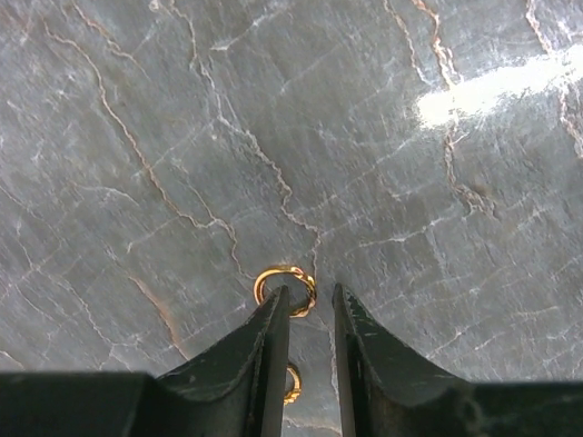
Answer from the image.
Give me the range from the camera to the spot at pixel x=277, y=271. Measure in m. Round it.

Approximately 0.15m

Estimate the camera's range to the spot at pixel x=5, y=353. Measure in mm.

Approximately 184mm

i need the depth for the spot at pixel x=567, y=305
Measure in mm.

Approximately 140mm

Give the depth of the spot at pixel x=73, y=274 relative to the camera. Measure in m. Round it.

Approximately 0.16m

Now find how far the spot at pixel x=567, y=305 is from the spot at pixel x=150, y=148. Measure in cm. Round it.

Approximately 15cm

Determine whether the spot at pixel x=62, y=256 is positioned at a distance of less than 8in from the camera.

Yes

